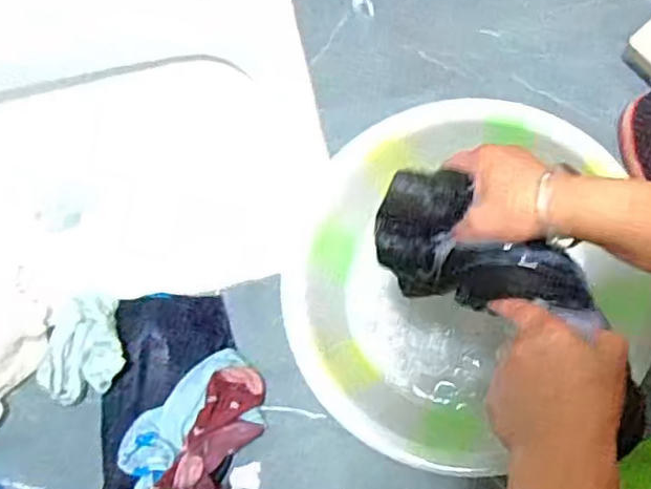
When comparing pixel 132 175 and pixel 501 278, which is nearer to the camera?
pixel 501 278

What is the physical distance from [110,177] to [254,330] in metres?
0.396

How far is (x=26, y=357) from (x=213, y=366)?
0.192 m

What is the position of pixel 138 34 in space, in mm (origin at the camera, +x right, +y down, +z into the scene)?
(-225, -264, 899)

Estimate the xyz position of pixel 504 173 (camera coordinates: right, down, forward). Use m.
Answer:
(0.126, -0.050, 0.440)

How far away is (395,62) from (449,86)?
7.1 cm

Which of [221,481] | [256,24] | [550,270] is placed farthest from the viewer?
[256,24]

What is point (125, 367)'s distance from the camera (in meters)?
0.735

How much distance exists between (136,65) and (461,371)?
0.583 meters

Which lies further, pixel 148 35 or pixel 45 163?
pixel 45 163

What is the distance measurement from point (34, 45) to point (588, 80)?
68.4 centimetres

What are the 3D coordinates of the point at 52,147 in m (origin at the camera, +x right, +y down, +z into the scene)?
(-0.371, -0.135, 1.024)

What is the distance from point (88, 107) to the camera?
39.81 inches

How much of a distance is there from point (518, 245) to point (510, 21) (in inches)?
17.41

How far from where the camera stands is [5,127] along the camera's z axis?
1.026 m

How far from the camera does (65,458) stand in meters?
0.746

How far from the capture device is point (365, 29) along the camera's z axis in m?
0.802

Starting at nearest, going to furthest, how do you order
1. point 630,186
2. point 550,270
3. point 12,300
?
point 630,186, point 550,270, point 12,300

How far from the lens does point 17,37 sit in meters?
0.899

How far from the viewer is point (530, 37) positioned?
767 mm

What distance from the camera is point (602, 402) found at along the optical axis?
341mm

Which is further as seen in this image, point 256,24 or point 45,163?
point 45,163

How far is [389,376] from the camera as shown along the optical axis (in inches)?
26.67
